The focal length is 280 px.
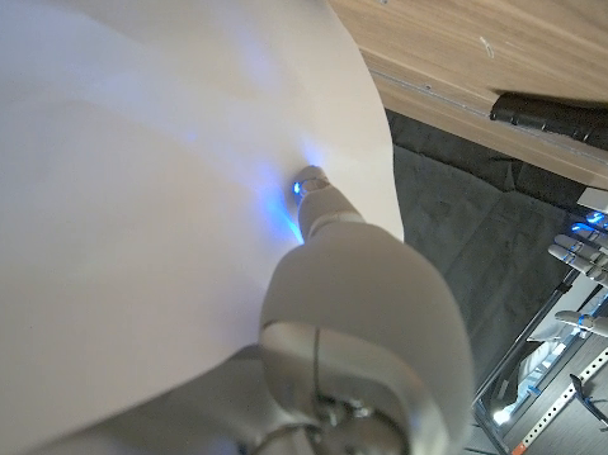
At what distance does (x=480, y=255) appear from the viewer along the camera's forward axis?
0.995 metres

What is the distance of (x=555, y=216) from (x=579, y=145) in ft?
1.956

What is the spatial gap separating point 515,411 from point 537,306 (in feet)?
5.204

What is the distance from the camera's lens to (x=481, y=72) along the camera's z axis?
31.5 cm

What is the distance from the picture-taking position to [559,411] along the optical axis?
194.1 cm

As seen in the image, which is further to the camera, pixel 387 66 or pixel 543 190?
pixel 543 190

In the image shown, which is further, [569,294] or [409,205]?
[569,294]

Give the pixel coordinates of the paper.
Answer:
(79, 203)

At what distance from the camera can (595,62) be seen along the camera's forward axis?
235mm

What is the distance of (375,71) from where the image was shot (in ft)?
1.410

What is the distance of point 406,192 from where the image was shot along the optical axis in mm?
911

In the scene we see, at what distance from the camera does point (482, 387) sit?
121.9 cm

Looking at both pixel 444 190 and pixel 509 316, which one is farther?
pixel 509 316

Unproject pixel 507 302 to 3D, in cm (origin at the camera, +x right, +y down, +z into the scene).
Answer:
(67.5, 23.7, 106.0)

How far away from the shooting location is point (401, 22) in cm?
25.8

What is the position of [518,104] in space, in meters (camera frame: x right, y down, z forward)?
(0.222, -0.120, 0.338)

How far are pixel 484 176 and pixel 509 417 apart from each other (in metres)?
2.081

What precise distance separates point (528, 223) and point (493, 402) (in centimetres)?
195.6
